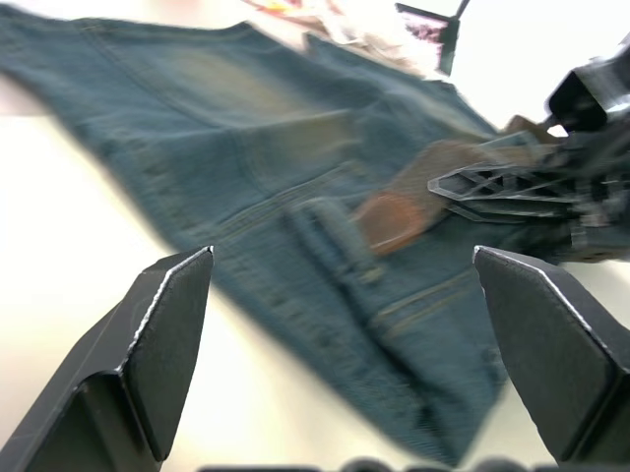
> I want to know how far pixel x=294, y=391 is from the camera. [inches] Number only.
5.3
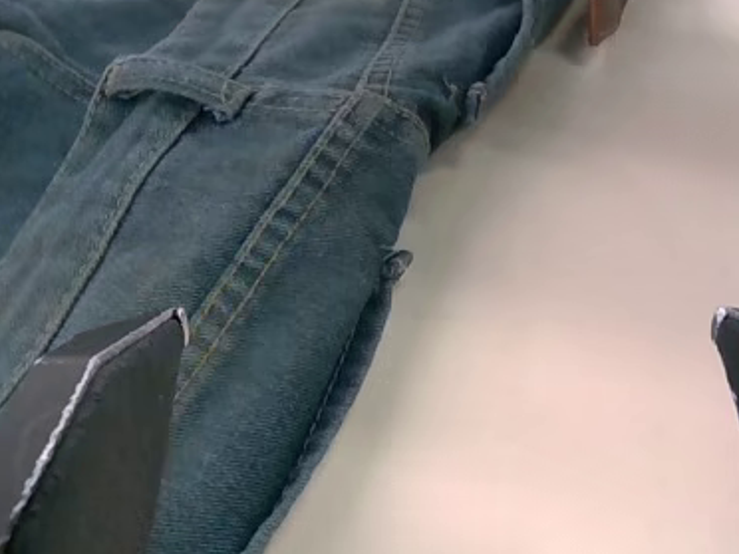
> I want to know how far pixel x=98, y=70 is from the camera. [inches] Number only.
12.2
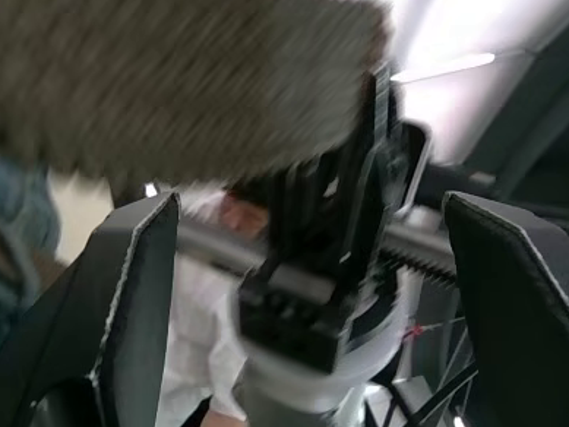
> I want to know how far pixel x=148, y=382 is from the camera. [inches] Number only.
3.0
